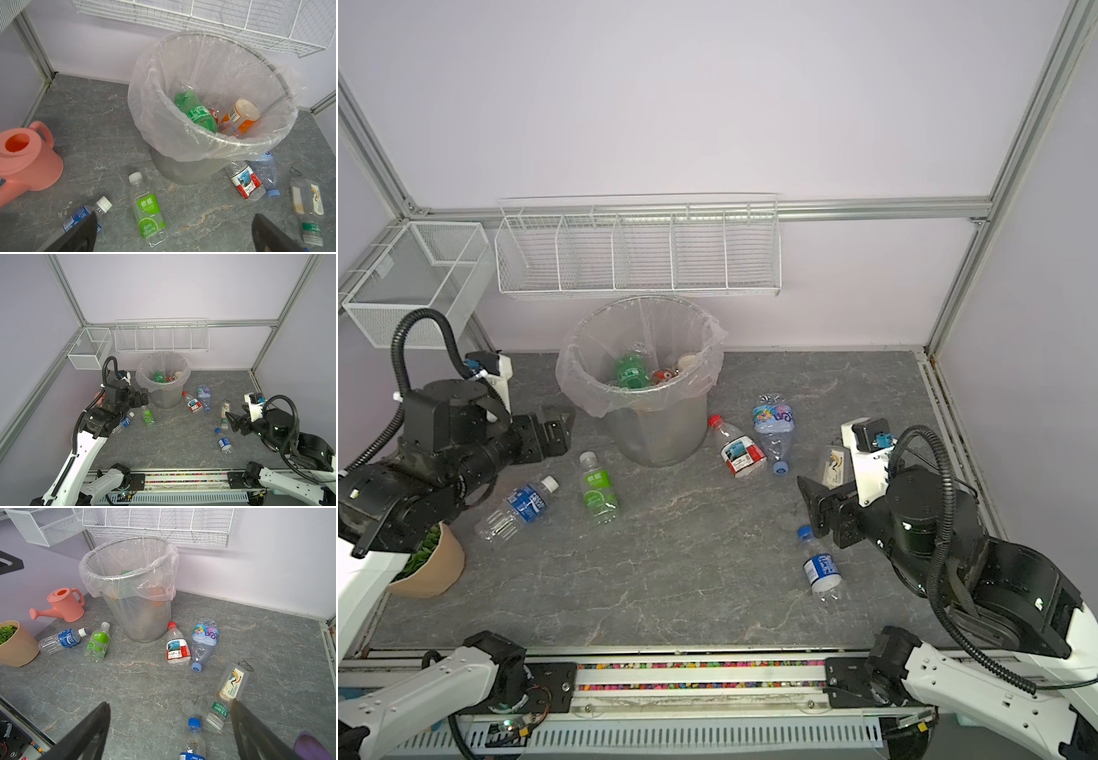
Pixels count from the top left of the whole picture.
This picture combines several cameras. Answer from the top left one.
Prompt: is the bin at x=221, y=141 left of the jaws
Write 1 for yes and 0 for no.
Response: 0

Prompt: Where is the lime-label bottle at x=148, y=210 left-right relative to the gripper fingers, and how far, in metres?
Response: 0.047 metres to the left, more or less.

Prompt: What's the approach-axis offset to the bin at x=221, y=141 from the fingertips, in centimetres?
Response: About 11.9 centimetres, forward only.

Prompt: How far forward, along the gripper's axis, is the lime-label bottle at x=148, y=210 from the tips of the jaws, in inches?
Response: Approx. 7.1 inches.

